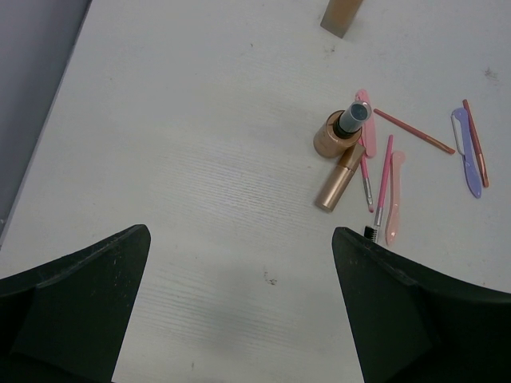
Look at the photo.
From this view, does the gold tube at column 338, row 177 appear narrower than 0.04 m? True or false?
true
Give the horizontal direction the gold tube at column 338, row 177 has to move in to be centred in the image.
left
Should the tan bottle at column 345, row 132 be moved right or left so that it lands in the horizontal middle of the photo?
left
